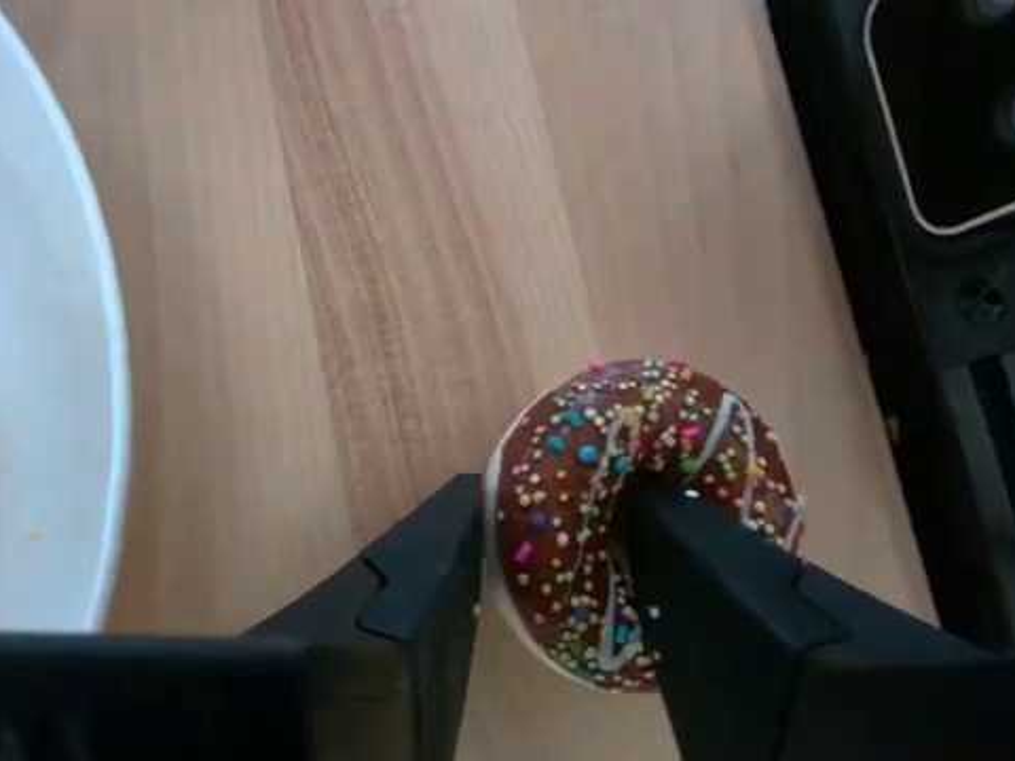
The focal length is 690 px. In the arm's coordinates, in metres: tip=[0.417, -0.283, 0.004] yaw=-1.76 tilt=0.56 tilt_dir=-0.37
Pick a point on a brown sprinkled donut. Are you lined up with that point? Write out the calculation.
Brown sprinkled donut: at (641, 413)
Where the gripper would land: (539, 506)
Offset right in the picture ≈ 0.014 m
Offset up in the picture ≈ 0.014 m
Picture right, in the arm's axes = (cos(yaw), sin(yaw)) = (cos(-1.76), sin(-1.76)) = (-0.188, -0.982)
Picture up, in the arm's axes = (-sin(yaw), cos(yaw)) = (0.982, -0.188)
Move = offset right * picture right + offset up * picture up = 0.014 * (-0.188, -0.982) + 0.014 * (0.982, -0.188) = (0.011, -0.016) m
New position = tip + move = (0.417, -0.283) + (0.011, -0.016) = (0.428, -0.299) m
Length of the move = sqrt(0.011^2 + (-0.016)^2) = 0.019 m
Lined up (within 0.02 m)? 0.019 < 0.02, so yes
